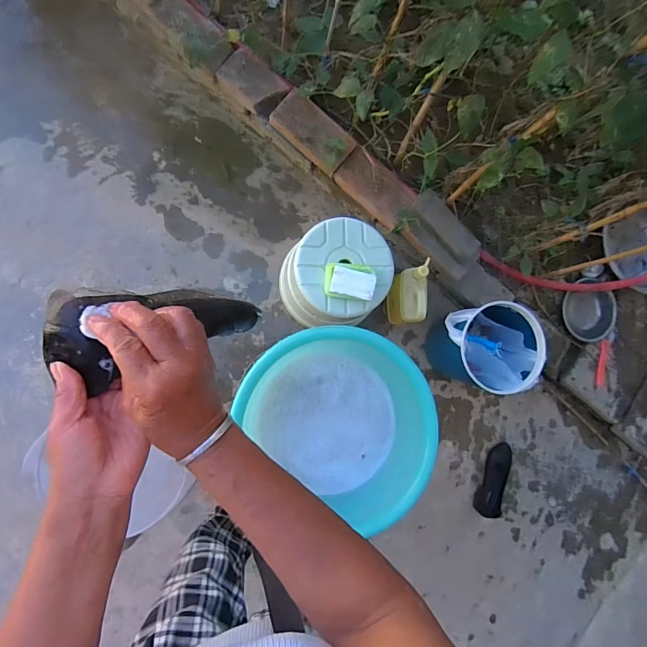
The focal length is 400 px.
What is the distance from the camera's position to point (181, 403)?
29.9 cm

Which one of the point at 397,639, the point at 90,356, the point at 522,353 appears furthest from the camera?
the point at 522,353

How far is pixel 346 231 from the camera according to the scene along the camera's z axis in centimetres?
99.0

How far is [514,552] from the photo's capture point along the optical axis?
4.099 ft

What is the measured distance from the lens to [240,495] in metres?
0.318

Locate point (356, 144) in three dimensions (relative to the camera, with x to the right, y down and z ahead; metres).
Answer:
(0.095, -0.518, 1.143)

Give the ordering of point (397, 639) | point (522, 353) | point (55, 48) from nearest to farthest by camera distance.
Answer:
1. point (397, 639)
2. point (522, 353)
3. point (55, 48)

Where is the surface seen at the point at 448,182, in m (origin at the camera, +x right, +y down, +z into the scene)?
(0.373, -0.420, 1.181)

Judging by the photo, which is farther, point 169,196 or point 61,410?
point 169,196

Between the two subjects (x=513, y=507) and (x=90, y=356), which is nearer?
(x=90, y=356)

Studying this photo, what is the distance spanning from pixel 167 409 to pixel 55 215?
3.652 ft

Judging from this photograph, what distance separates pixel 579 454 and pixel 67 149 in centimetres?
185.3

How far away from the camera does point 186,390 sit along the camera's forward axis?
30.0 centimetres

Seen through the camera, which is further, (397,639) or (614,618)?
(614,618)

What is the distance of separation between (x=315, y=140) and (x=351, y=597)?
109.9cm

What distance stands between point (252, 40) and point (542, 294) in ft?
3.912

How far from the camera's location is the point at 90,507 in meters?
0.298

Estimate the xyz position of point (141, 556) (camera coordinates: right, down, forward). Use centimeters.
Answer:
(-52.3, 67.0, 113.8)

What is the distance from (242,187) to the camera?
120.4cm

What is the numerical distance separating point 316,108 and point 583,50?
2.075ft

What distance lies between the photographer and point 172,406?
295mm

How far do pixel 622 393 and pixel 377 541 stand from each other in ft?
3.034

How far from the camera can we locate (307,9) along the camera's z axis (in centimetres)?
121.8
